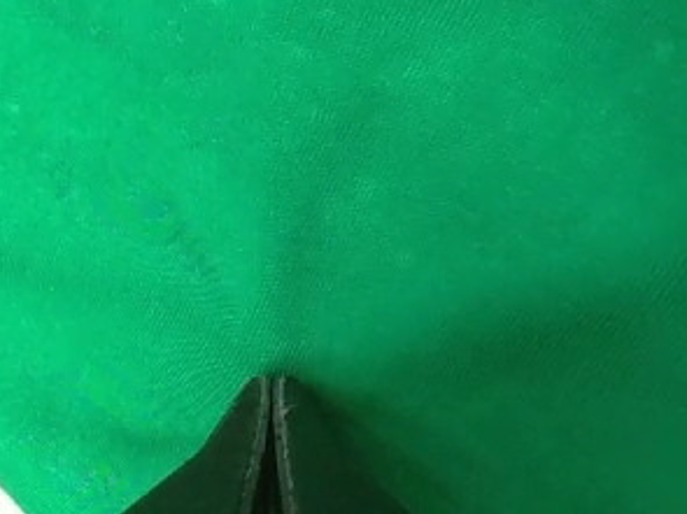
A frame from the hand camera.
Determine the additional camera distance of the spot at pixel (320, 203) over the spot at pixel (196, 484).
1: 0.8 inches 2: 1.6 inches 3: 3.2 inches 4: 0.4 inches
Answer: 2: 1.6 inches
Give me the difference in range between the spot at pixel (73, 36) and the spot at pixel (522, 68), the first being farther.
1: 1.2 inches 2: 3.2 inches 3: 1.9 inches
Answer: 1: 1.2 inches
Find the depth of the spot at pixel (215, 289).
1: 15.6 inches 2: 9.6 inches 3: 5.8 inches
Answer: 3: 5.8 inches
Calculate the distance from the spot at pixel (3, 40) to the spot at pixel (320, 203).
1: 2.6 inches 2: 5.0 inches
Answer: 1: 2.6 inches
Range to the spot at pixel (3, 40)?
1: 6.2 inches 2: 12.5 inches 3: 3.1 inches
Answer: 1: 6.2 inches
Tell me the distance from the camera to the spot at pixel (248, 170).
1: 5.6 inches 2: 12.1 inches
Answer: 1: 5.6 inches
